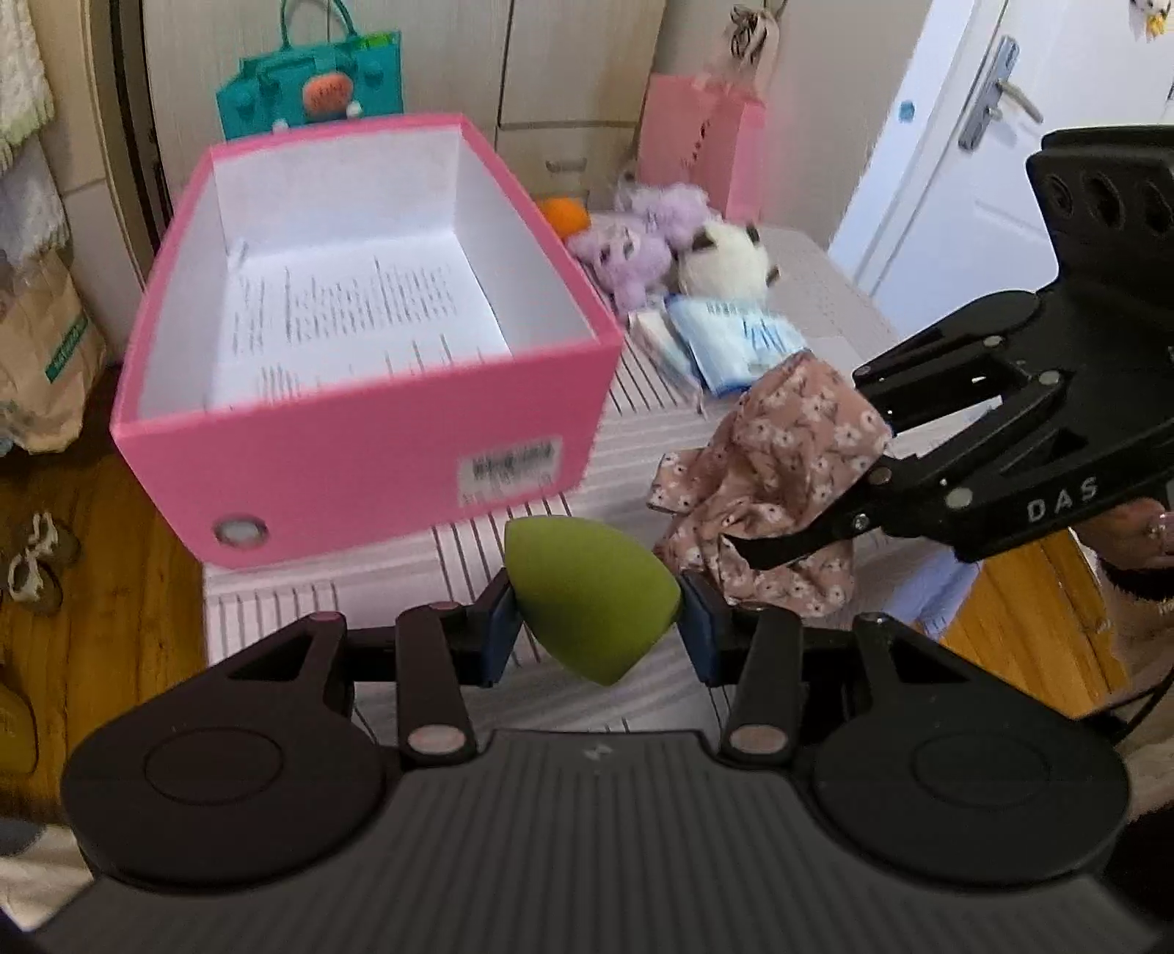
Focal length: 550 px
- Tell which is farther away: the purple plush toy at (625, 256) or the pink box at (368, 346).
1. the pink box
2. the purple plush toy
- 2. the purple plush toy
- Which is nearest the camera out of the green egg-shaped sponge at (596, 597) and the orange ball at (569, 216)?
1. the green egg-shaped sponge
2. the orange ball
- 1. the green egg-shaped sponge
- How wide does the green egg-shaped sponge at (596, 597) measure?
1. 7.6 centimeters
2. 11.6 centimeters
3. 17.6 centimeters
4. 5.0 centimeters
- 4. 5.0 centimeters
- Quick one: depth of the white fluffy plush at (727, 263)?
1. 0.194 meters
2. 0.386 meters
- 2. 0.386 meters
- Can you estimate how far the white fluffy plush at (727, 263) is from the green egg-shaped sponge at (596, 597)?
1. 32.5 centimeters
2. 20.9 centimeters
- 1. 32.5 centimeters
